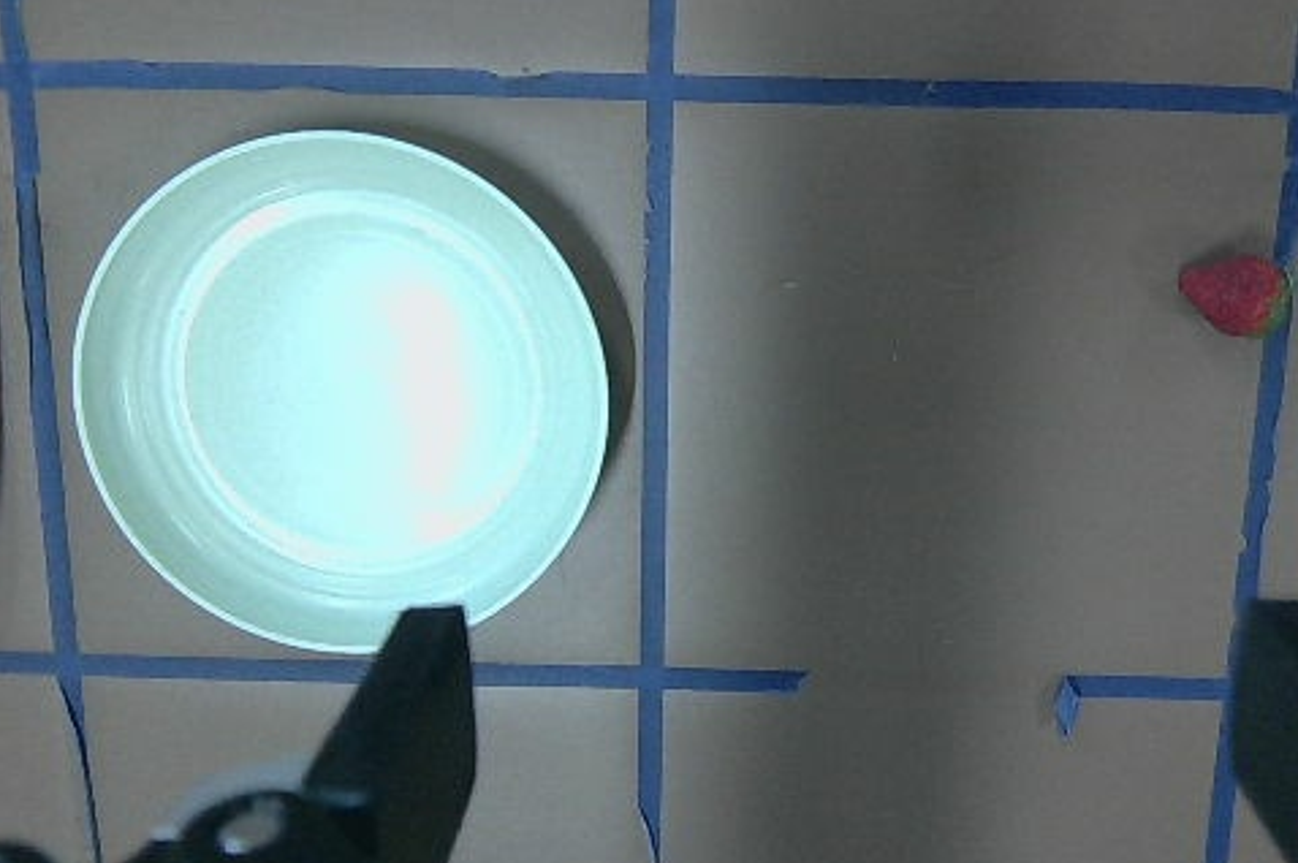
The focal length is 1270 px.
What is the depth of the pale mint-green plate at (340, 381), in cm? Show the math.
Actual size ≈ 19.8 cm
Edge pixels: (89, 457), (591, 319)
Size in the image = √((591 - 89)² + (457 - 319)²) = 521 px
Depth = focal length · actual size / size in the image = 1270 · 19.8 / 521 = 48.3 cm
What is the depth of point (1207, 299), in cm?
46.8
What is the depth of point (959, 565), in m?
0.508
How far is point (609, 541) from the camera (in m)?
0.506
